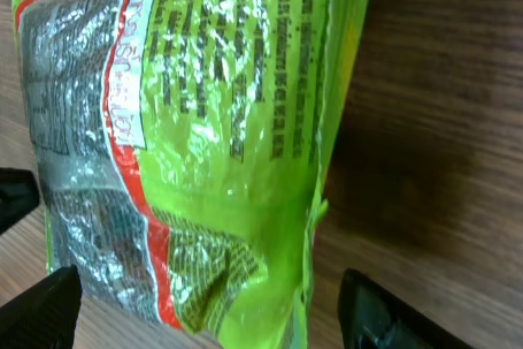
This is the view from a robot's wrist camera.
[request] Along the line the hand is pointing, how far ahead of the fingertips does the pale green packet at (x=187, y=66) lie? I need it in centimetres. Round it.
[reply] ~1 centimetre
